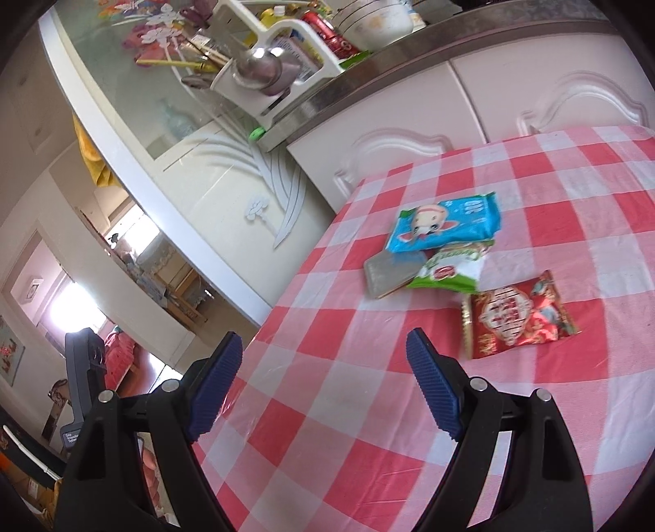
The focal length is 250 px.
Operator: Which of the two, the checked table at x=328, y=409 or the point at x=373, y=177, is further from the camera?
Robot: point at x=373, y=177
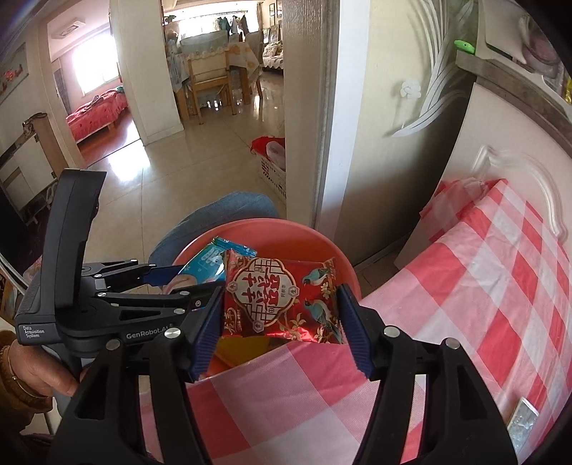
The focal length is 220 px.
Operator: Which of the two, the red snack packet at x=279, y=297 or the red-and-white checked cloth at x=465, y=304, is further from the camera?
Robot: red-and-white checked cloth
